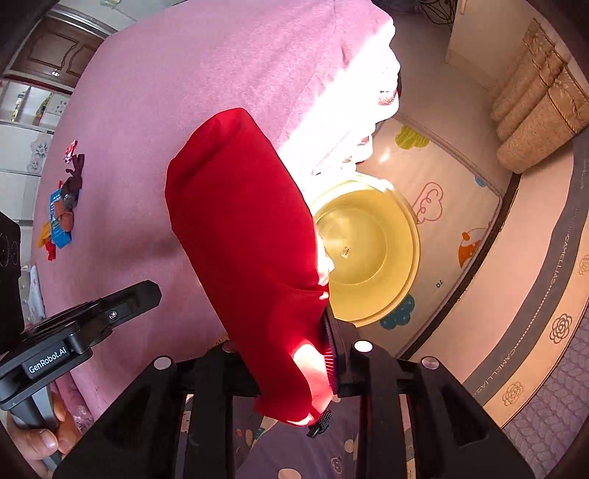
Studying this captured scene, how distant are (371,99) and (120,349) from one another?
1.818ft

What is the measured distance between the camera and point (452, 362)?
1.072 feet

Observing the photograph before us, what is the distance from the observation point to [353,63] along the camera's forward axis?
20.2 cm

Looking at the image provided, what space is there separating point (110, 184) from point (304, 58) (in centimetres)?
29.2

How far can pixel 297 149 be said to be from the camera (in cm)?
25.5

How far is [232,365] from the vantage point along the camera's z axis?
0.07 m

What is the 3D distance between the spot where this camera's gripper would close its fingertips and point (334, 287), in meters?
0.49

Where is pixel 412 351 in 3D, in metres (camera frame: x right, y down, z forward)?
(0.342, 0.298, 0.529)

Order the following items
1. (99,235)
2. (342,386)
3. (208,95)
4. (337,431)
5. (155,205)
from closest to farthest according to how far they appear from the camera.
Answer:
(342,386) < (208,95) < (155,205) < (99,235) < (337,431)

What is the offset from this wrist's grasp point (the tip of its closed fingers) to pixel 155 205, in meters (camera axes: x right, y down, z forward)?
(-0.147, -0.080, 0.074)

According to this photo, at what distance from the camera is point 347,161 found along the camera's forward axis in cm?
43.1

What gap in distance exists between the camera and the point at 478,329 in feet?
1.04

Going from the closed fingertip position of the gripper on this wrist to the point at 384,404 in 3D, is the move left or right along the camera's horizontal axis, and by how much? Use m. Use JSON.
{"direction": "right", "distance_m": 0.024}

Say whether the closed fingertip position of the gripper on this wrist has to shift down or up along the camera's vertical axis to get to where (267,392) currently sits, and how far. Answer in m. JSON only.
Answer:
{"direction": "down", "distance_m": 0.018}

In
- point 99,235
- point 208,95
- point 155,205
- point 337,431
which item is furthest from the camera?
point 337,431

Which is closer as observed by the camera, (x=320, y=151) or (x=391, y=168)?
(x=320, y=151)

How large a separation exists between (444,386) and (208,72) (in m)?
0.29

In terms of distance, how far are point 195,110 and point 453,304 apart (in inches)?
27.01

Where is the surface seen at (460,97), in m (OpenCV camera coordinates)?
(0.570, -0.509, 0.479)

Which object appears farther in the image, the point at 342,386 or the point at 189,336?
the point at 189,336

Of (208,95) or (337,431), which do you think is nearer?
(208,95)

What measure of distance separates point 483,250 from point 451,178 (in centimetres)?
23.0

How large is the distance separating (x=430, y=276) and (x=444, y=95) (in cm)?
61.2

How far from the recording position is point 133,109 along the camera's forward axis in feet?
0.72

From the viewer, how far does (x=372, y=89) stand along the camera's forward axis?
252mm

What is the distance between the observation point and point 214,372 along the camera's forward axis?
0.07 m

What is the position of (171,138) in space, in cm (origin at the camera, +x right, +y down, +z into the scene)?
(-12.5, -11.1, 18.8)
